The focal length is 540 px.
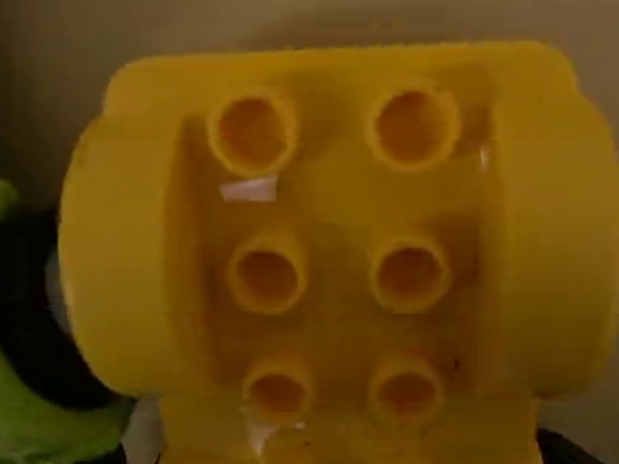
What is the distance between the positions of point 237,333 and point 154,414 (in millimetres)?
52

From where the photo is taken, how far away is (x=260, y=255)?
0.058 metres

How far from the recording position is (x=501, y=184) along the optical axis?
0.163 feet

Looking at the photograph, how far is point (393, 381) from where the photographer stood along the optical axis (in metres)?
0.060

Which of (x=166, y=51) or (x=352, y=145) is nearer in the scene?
(x=352, y=145)

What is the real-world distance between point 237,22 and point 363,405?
0.055 m

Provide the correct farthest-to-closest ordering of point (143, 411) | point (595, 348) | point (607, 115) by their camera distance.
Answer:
point (143, 411) → point (607, 115) → point (595, 348)

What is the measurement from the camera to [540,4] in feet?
0.238

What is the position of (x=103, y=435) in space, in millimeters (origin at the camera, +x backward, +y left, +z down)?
(-73, 29, 29)

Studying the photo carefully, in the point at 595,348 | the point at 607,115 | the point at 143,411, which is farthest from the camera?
the point at 143,411

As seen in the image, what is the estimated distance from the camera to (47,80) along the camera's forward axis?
0.275ft

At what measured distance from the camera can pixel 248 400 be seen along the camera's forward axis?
0.060 m

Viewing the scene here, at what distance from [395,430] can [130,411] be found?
40 mm

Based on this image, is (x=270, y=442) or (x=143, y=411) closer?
(x=270, y=442)

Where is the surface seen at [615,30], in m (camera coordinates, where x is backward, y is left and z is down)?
(-0.072, -0.041, -0.027)

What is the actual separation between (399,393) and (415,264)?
0.051 ft

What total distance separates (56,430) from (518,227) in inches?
2.40

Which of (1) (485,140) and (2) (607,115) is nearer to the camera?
(1) (485,140)

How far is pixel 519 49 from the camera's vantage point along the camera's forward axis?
55 mm

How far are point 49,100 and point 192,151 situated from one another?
0.041 meters

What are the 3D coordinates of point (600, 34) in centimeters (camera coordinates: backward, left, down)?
(-7.3, -3.9, -2.7)

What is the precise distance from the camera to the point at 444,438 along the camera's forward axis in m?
0.066

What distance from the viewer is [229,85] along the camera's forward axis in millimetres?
57
